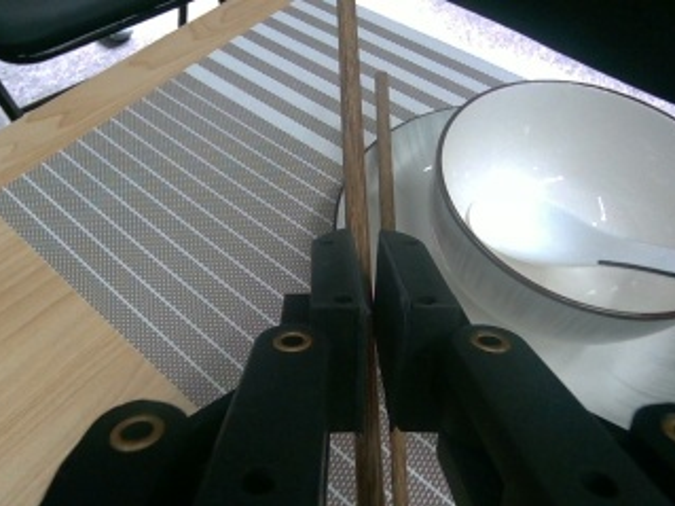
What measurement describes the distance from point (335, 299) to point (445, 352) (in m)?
0.02

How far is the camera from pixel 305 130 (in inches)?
11.40

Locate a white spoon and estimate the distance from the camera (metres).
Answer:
[635,259], 0.168 metres

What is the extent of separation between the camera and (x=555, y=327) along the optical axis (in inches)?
6.28

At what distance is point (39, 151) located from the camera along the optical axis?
0.901ft

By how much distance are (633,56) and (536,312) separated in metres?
0.99

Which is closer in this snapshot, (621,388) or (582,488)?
(582,488)

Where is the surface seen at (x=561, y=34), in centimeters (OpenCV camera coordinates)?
(47.4, -46.2, 98.4)

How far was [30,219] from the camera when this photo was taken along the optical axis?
9.70 inches

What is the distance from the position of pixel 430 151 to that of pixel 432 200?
0.08 metres

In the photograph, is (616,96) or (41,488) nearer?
(41,488)

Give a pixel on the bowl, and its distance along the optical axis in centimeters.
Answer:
[604, 181], 20.6 centimeters

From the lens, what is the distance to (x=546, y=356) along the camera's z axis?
0.20 meters

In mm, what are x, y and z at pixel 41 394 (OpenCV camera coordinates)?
(-130, 62, 195)

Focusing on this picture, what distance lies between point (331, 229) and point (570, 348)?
0.13 meters

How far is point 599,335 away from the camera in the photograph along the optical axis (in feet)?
0.52

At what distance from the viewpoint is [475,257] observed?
159 mm

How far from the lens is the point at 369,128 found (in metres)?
0.29

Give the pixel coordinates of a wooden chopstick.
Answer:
(352, 149)
